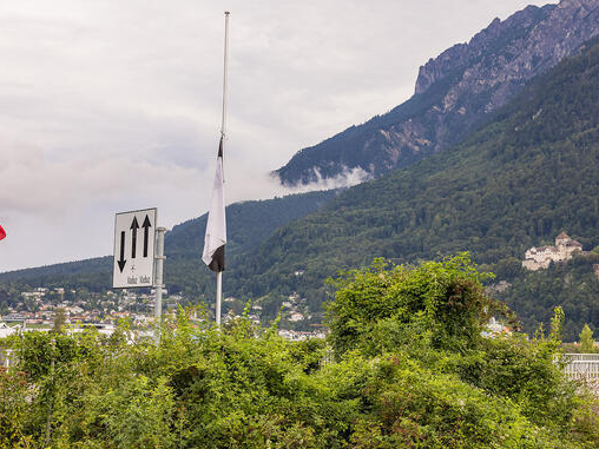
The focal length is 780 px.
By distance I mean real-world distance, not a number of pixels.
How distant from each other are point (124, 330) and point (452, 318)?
577 centimetres

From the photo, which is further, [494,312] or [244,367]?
[494,312]

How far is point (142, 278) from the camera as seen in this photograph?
11.3 metres

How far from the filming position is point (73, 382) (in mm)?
10243

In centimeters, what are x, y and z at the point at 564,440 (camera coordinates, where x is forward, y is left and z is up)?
(1272, -432, -353)

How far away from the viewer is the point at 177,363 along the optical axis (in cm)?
1024

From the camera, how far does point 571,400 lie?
13356mm

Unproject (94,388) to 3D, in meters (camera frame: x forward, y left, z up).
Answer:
(10.06, 2.61, -2.09)

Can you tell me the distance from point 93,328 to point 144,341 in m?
0.72

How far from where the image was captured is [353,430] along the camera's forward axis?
35.0 ft

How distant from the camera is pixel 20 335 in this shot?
10.5 m

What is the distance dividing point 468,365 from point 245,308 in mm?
3996

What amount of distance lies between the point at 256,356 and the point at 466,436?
9.74 feet

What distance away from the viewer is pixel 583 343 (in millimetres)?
61072

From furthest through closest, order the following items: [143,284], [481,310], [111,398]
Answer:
[481,310] → [143,284] → [111,398]

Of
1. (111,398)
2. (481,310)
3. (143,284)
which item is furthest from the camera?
(481,310)

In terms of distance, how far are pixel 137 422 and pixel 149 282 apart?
256 cm

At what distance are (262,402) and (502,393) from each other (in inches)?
188

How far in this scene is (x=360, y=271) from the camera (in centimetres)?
1453

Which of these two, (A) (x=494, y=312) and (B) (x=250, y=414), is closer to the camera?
(B) (x=250, y=414)

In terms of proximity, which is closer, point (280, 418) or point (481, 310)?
point (280, 418)

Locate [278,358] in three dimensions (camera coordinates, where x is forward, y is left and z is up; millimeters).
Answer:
(10641, 279, -1827)

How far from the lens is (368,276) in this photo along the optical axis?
14350 mm
